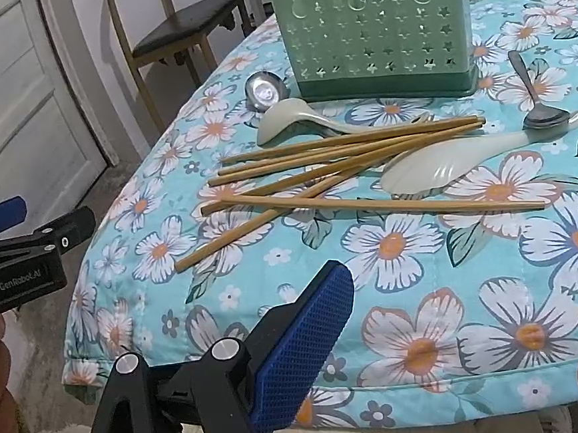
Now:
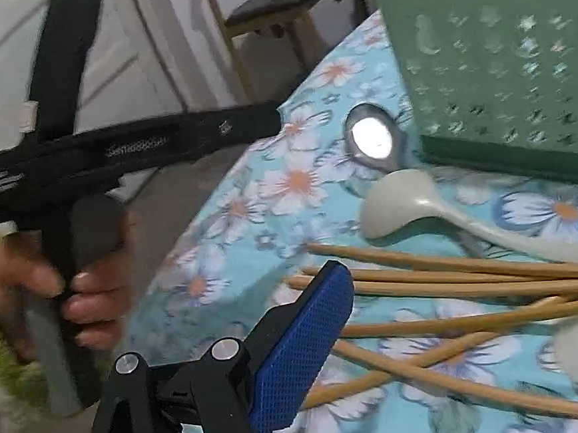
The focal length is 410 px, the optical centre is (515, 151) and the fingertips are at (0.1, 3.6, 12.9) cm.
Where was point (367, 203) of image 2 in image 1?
[262, 123]
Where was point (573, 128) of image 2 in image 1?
[392, 56]
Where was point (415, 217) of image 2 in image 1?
[291, 122]
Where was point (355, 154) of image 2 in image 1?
[254, 105]
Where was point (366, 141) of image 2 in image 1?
[261, 94]
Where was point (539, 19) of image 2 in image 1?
out of view
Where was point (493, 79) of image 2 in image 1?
[340, 29]
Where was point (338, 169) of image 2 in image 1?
[242, 117]
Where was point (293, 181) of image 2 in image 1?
[211, 128]
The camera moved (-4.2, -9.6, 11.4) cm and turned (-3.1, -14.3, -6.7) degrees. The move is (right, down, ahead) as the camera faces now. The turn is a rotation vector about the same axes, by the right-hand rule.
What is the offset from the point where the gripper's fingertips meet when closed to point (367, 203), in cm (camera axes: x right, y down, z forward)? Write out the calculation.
Match in image 1: (262, 123)
Lens distortion: too large to triangulate
Depth by eye ≈ 24.0 cm
Right of the camera ≈ -9.1 cm
Down from the camera ≈ 3.3 cm
From the fingertips = (right, down, depth) - fingertips = (-9.1, 3.3, 24.0) - (0.1, 3.6, 12.9) = (-9.2, -0.3, 11.1) cm
Is that point where the fingertips would close? no
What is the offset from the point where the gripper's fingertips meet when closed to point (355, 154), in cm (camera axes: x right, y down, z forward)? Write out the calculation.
Match in image 1: (254, 105)
Lens distortion: too large to triangulate
Depth by eye ≈ 29.7 cm
Right of the camera ≈ -12.2 cm
Down from the camera ≈ 0.3 cm
From the fingertips = (right, down, depth) - fingertips = (-12.2, 0.3, 29.7) - (0.1, 3.6, 12.9) = (-12.3, -3.3, 16.8) cm
Is that point where the fingertips would close? no
